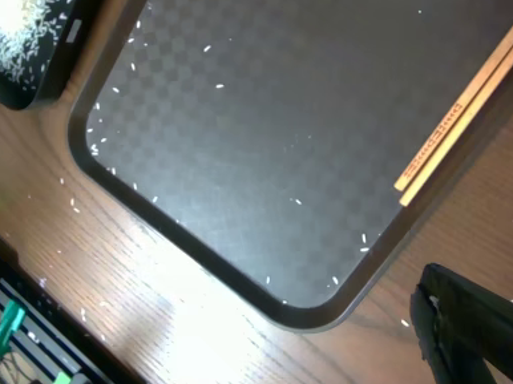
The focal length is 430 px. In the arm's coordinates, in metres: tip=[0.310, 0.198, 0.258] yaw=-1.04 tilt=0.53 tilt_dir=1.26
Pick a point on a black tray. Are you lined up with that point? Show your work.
Black tray: at (344, 41)
Where the gripper would land: (315, 179)
Error right in the picture ~ 0.020 m
Error up in the picture ~ 0.107 m
Picture right, in the arm's axes = (cos(yaw), sin(yaw)) = (cos(-1.04), sin(-1.04)) = (0.506, -0.862)
Picture up, in the arm's axes = (-sin(yaw), cos(yaw)) = (0.862, 0.506)
Move = error right * picture right + error up * picture up = 0.020 * (0.506, -0.862) + 0.107 * (0.862, 0.506) = (0.102, 0.037) m
New position = tip + move = (0.310, 0.198) + (0.102, 0.037) = (0.412, 0.235) m
Distance to move = sqrt(0.102**2 + 0.037**2) = 0.109 m
Lined up (within 0.02 m)? 0.109 >= 0.02, so no
